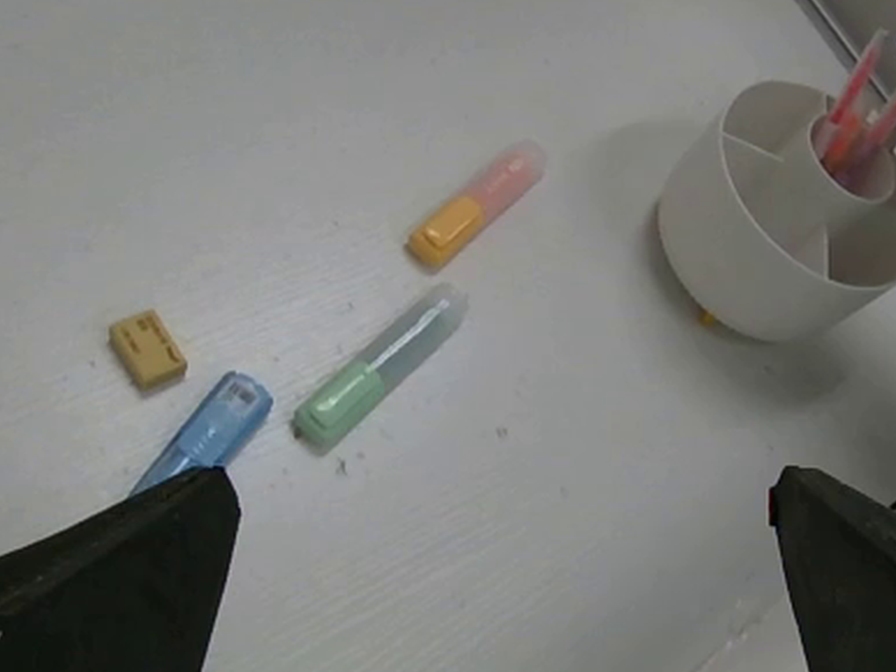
(1) How far forward of the tool tip is the white cup, along the tool axis?
Solution: The white cup is 28.9 cm ahead.
(2) Could you tell me how far to the left or right the tiny yellow block seen at x=144, y=344 is from the fingers?
Solution: About 17.6 cm to the left.
(3) How much farther forward along the approach axis is the blue marker than the fingertips?
Solution: I'd say 17.3 cm.
(4) In order to align with the white cup, should the arm translate left or right?
Solution: Pretty sure it's right.
(5) How far ahead of the fingertips is the tiny yellow block seen at x=144, y=344, measured along the gripper's pointing direction?
Solution: That'd be 19.7 cm.
(6) Left of the end effector or right of it, where's the blue marker?
Solution: Left.
